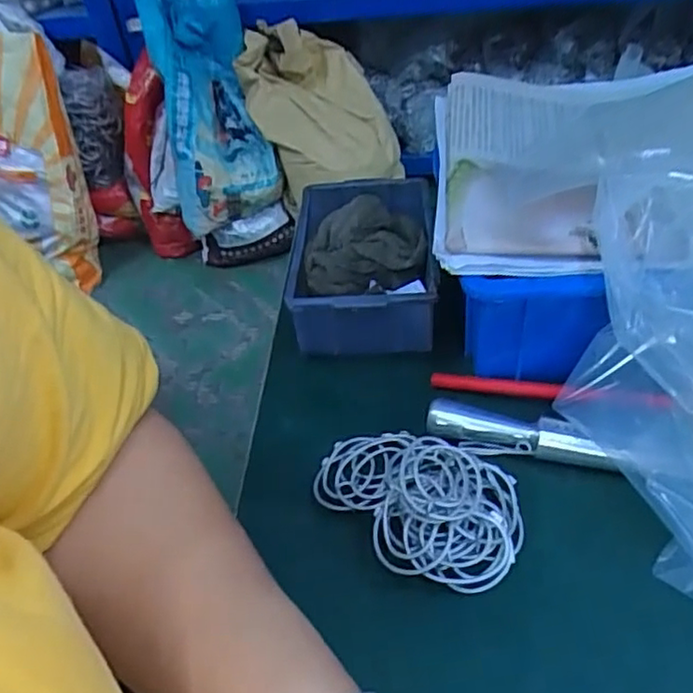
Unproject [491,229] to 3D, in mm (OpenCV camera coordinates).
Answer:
(80, -64, 348)

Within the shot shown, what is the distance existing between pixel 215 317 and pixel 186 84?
25.46 inches

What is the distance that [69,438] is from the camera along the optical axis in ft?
0.740

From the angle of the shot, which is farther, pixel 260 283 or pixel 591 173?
pixel 260 283

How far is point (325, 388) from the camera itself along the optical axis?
0.416 metres

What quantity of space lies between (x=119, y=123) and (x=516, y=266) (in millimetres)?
1936

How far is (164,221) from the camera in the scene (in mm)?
1859

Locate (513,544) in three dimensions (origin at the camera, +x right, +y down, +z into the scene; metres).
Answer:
(0.082, 0.097, 0.311)

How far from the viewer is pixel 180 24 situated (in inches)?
77.76

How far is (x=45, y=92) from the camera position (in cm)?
168.3

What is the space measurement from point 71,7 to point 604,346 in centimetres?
238.2

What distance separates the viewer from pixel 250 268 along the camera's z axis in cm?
176.4

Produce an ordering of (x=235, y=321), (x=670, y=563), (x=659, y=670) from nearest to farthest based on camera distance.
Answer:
1. (x=659, y=670)
2. (x=670, y=563)
3. (x=235, y=321)

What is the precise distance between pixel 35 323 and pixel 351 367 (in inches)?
9.75

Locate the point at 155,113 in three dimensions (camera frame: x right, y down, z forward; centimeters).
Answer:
(-54.4, -66.4, 180.8)

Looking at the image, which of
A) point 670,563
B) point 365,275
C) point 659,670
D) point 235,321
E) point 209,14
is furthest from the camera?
point 209,14

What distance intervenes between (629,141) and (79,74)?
6.575 ft

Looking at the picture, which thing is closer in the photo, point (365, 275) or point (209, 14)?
point (365, 275)

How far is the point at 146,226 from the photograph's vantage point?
6.298 ft

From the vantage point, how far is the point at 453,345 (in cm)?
40.2

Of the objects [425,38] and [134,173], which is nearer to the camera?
[425,38]

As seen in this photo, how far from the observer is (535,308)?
0.342 m

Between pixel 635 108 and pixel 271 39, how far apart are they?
1.652 m
